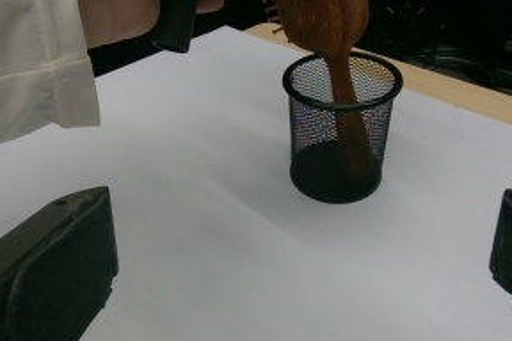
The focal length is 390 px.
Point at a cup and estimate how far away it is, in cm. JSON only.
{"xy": [335, 174], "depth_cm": 31.2}
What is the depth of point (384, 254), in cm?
28.6
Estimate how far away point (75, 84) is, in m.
0.21
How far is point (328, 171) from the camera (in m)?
0.31
